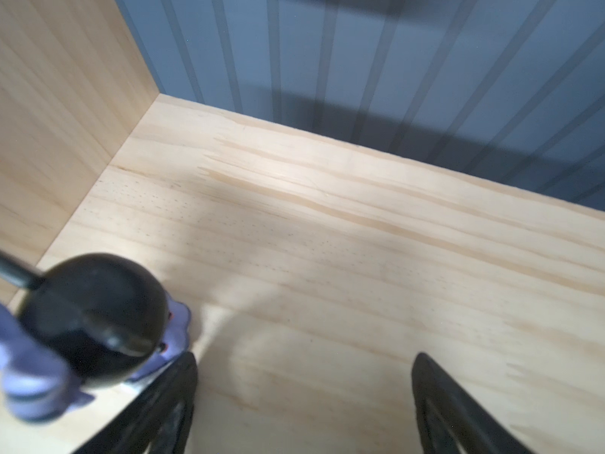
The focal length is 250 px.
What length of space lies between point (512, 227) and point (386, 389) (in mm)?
102

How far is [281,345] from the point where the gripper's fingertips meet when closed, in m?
0.013

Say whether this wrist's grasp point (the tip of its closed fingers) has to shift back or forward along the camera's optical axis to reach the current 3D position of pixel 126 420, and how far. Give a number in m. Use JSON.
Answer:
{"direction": "back", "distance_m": 0.029}

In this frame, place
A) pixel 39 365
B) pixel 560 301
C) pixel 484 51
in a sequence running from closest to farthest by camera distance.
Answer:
pixel 39 365 < pixel 560 301 < pixel 484 51

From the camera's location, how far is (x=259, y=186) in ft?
0.440

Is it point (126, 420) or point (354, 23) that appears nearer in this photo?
point (126, 420)

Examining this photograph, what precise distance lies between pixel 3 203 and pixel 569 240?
0.252 meters

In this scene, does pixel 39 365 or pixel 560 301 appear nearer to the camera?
pixel 39 365

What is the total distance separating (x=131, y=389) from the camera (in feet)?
0.317

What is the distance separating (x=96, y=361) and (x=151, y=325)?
1.3 cm

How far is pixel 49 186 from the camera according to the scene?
11.0cm

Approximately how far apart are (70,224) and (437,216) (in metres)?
0.180

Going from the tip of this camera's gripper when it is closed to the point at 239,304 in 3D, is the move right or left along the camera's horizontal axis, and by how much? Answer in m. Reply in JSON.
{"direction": "left", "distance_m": 0.027}

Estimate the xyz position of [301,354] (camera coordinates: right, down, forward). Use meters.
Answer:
(0.000, 0.048, 0.105)

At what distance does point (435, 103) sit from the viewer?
28.7 centimetres

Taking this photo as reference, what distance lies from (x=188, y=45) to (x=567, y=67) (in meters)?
0.390

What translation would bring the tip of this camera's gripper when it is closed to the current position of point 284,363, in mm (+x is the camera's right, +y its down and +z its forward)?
(-7, 3, 7)

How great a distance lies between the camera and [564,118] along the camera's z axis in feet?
0.886

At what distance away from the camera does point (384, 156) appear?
145 mm

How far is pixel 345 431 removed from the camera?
0.313 feet

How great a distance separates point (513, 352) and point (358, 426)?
0.072 m

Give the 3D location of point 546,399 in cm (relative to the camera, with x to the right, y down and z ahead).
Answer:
(9.8, 6.4, 10.2)

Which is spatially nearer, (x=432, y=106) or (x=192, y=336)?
(x=192, y=336)

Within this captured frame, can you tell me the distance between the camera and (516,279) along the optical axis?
0.121 metres

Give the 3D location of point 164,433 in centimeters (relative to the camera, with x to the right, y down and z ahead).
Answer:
(-4.2, 5.9, 8.0)

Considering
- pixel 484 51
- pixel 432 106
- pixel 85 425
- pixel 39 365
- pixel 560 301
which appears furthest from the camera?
pixel 432 106

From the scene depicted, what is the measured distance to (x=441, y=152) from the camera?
0.345 metres
